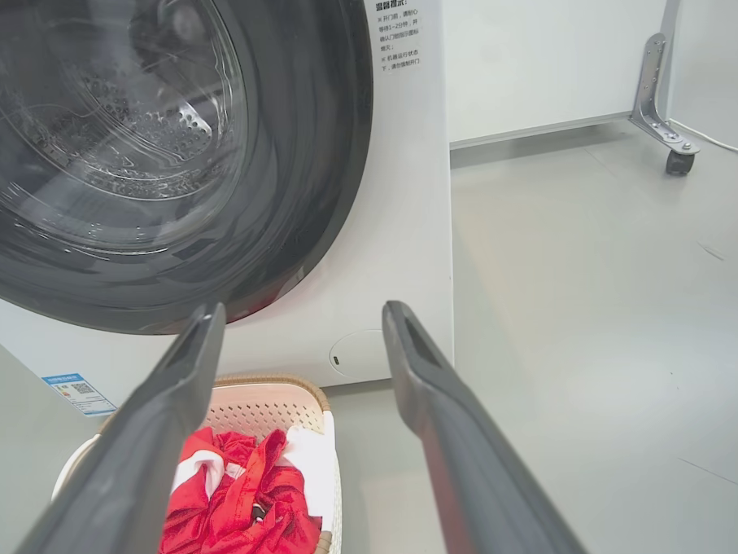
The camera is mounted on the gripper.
[request] Looking at this photo, what's the depth of the spot at (582, 278)?
[reply] The z-distance from the camera to the spot at (582, 278) is 0.748 metres.
[request] Tell me the distance from the viewpoint to the spot at (325, 154).
[reply] The camera is separated from the spot at (325, 154) by 0.348 metres.
[request] does the spot at (235, 199) sit closer to the lens than the spot at (368, 489) does
[reply] yes
[request] Measure how far the spot at (368, 489) and the spot at (20, 249) are from each other.
[reply] distance from the spot at (368, 489) to the spot at (20, 249) is roughly 0.493 metres
[request] In this picture, how far from the camera is the spot at (20, 249)?
[reply] The depth of the spot at (20, 249) is 0.388 metres.
[request] What's the depth to the spot at (460, 289)?
[reply] The distance from the camera to the spot at (460, 289) is 0.781 metres.
[request] What's the straight distance from the spot at (582, 278) over to the spot at (460, 289)?
[reply] The spot at (582, 278) and the spot at (460, 289) sit about 0.203 metres from each other.
